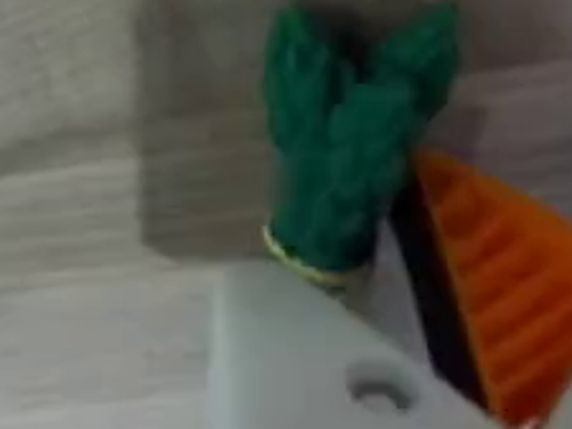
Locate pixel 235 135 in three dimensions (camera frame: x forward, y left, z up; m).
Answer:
(0.182, 0.010, 0.016)

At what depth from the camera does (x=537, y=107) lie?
0.187 m

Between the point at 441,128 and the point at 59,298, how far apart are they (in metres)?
0.089

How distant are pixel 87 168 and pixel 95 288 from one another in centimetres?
3.2

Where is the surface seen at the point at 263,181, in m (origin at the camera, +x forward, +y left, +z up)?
(0.189, 0.005, 0.007)

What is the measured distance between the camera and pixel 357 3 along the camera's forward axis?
16.8 cm

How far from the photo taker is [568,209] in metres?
0.205

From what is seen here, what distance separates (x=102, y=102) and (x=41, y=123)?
0.013m

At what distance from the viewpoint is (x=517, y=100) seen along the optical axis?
186 mm

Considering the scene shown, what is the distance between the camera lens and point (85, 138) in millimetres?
178

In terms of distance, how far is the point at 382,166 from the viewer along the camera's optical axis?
0.175 meters

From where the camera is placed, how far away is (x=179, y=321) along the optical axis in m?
0.211

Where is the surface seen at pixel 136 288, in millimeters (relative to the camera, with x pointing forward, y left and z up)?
(204, 33, -16)

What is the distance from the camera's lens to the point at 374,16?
170 mm

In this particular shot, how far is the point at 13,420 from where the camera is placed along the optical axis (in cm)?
22.5
